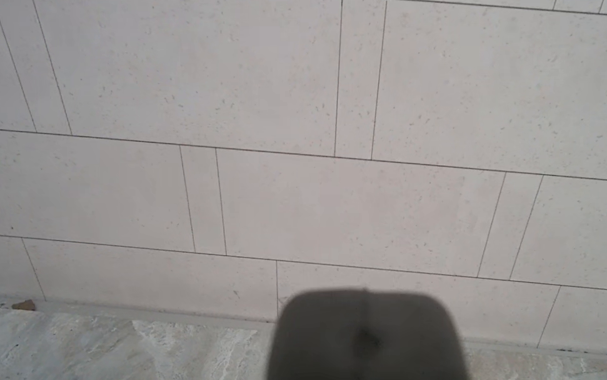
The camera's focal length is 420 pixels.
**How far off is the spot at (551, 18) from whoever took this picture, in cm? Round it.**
36 centimetres.

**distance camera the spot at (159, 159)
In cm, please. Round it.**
47 centimetres.

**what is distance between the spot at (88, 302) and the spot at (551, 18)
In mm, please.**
591 millimetres.

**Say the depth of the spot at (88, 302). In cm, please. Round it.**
56 centimetres.

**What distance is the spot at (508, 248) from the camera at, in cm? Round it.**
45 centimetres.

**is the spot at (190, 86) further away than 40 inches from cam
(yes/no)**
No.

